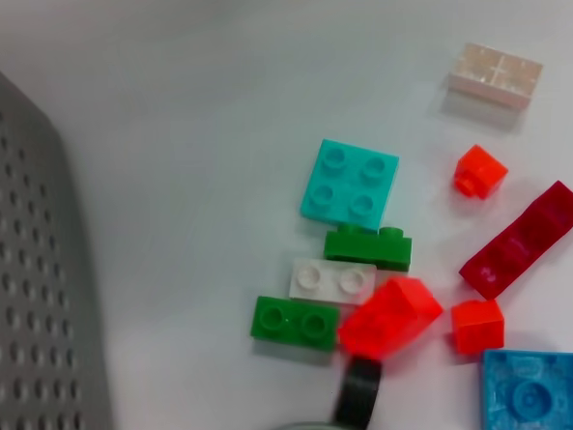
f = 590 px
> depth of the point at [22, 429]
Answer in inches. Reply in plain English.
That's 6.2 inches.
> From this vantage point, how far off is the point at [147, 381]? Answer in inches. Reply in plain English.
It's about 8.7 inches away.
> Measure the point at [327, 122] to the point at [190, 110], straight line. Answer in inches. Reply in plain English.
Just about 2.3 inches.
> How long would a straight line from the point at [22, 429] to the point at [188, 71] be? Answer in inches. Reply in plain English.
Looks like 6.2 inches.
